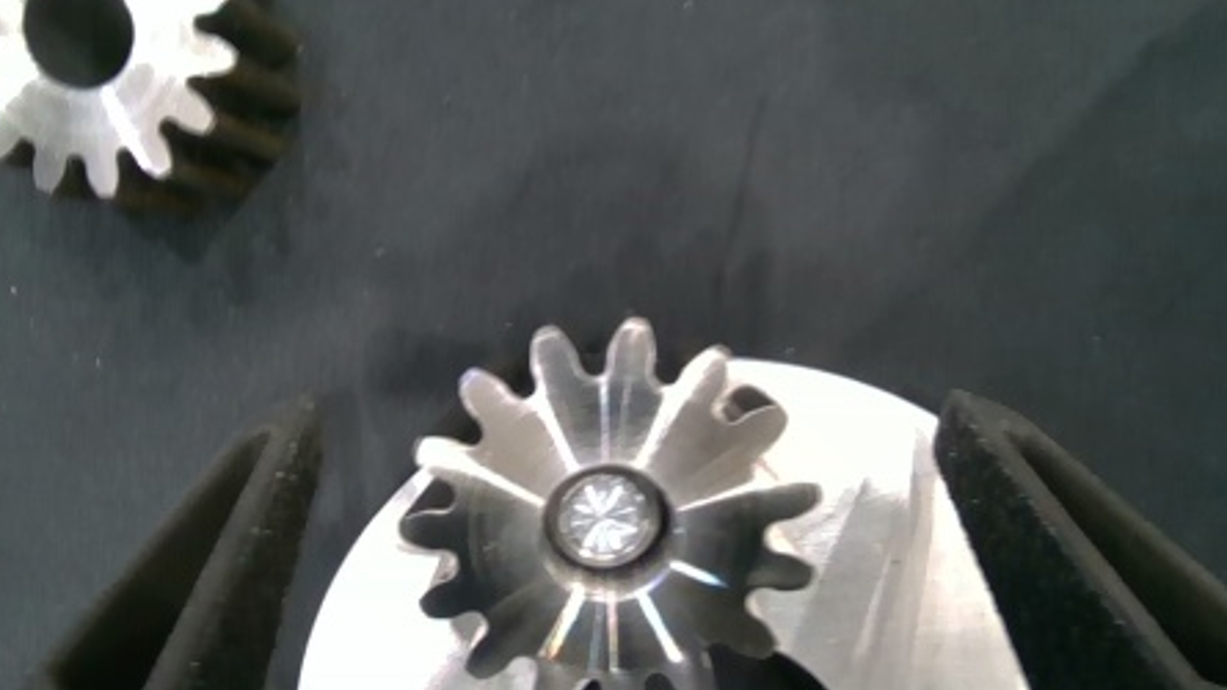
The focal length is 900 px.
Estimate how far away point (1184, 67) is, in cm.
13.1
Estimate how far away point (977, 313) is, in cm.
13.9
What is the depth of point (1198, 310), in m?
0.137
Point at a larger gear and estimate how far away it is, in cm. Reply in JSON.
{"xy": [605, 542], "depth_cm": 11.0}
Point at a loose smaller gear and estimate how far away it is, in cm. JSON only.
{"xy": [97, 67], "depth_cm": 12.0}
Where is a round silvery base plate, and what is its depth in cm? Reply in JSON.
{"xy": [905, 652], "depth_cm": 13.8}
